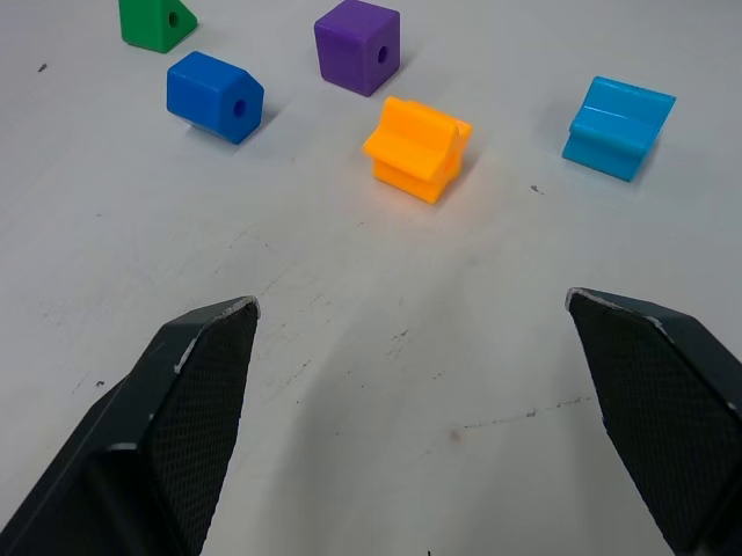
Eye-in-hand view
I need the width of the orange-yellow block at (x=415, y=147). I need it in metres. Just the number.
0.035
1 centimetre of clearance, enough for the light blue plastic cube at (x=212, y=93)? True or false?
false
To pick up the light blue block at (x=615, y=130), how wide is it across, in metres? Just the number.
0.030
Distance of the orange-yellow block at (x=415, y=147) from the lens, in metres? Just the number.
0.167
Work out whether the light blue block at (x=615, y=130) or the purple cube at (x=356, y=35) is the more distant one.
purple cube
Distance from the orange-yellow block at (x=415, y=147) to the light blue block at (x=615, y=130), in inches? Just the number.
3.0
